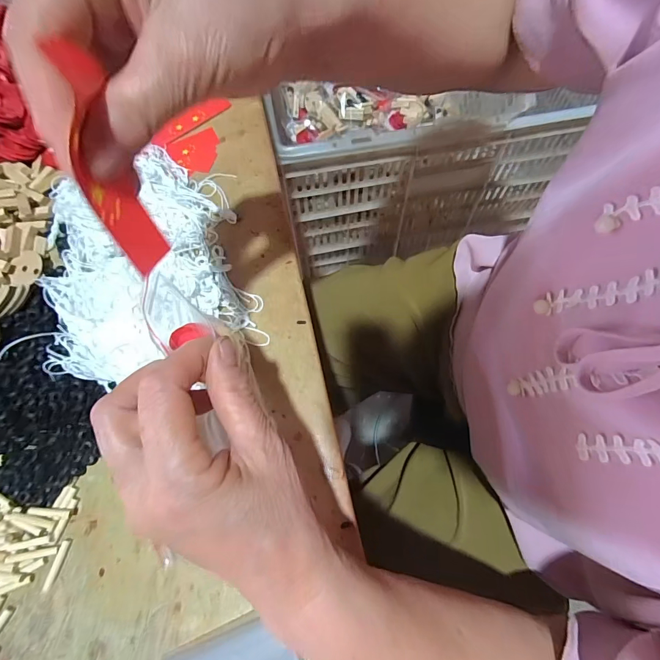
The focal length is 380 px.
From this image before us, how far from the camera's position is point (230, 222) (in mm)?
360

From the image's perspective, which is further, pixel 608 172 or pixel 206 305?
pixel 206 305

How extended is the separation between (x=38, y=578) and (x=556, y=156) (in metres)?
0.777

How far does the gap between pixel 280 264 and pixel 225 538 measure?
0.766ft

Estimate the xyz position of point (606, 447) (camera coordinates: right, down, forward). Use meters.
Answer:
(0.159, 0.067, 0.220)

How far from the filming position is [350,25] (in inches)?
7.25

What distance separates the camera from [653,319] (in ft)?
0.635

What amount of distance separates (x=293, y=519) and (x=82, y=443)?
0.211m

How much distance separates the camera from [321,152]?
50.3 centimetres

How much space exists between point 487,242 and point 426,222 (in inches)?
10.96

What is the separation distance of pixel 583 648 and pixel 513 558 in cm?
11.6

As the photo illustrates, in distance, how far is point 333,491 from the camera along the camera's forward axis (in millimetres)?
272

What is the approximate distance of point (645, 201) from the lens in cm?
20.4

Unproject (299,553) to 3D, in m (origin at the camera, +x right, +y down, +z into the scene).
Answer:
(-0.014, 0.101, 0.171)

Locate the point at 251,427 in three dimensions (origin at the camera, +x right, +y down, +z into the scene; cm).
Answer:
(-3.8, 4.7, 18.2)

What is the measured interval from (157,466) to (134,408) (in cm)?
3.5

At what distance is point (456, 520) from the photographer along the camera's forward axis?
0.374 metres

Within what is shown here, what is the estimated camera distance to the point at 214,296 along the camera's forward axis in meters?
0.325

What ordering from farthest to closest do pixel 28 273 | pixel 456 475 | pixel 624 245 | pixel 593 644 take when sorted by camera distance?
pixel 456 475
pixel 28 273
pixel 593 644
pixel 624 245

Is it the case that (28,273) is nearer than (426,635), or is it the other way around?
(426,635)

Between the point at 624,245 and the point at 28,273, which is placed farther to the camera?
the point at 28,273

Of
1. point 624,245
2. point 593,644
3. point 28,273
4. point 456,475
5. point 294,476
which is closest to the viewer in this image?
point 294,476

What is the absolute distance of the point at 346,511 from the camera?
10.43 inches
